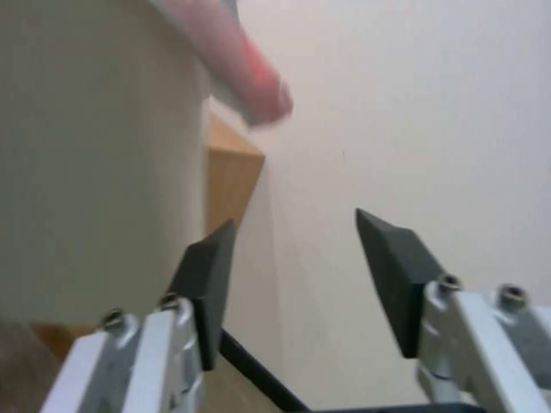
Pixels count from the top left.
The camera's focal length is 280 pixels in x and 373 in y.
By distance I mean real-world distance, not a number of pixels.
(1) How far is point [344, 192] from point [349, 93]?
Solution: Approx. 18.3 cm
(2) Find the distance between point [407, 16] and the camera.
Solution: Approx. 64.5 cm
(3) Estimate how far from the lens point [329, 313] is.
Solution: Approx. 73.6 cm
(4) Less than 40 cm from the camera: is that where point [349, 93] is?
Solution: No
